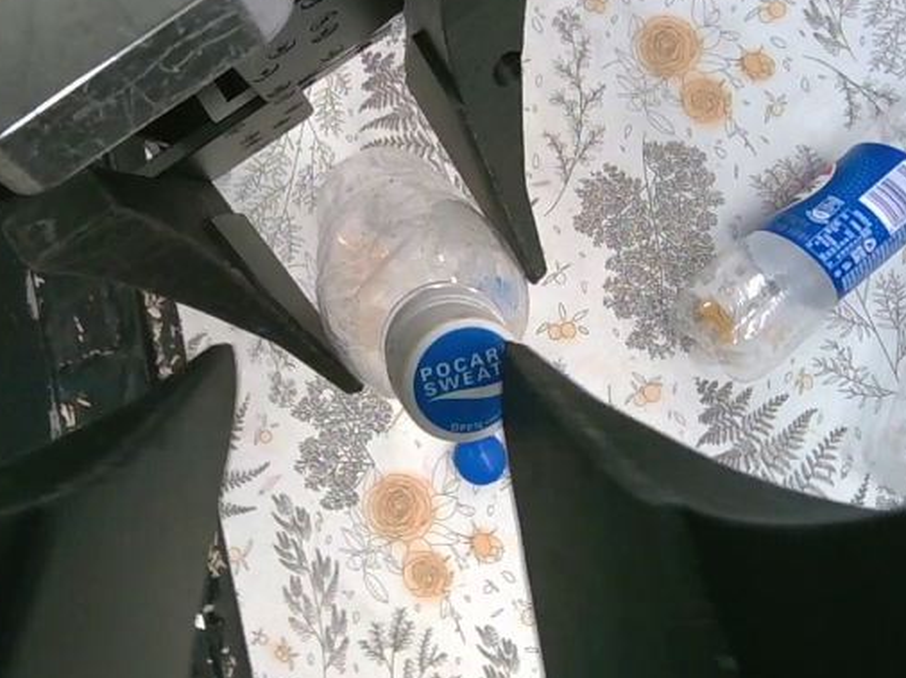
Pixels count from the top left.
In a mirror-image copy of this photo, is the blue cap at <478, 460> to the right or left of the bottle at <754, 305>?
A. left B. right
B

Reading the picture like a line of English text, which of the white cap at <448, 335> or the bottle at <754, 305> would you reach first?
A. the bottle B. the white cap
B

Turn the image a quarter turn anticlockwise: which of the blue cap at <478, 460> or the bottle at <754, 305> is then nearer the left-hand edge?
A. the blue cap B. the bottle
B

